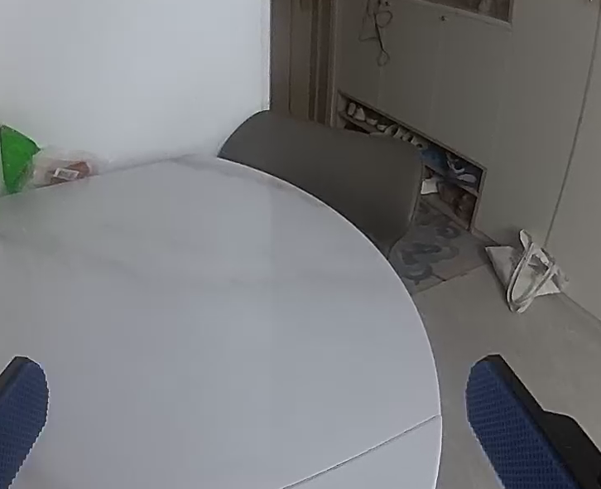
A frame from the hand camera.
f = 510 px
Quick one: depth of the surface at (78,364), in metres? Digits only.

0.590

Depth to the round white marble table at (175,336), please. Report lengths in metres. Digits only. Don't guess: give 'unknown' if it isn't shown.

0.652

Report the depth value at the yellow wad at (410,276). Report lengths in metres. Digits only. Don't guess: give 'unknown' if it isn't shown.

unknown

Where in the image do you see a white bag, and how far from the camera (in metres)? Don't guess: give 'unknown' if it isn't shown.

(531,283), 1.899 metres

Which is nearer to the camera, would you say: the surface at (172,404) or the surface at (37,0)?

surface at (172,404)

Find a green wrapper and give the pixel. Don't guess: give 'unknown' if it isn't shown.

(17,156)

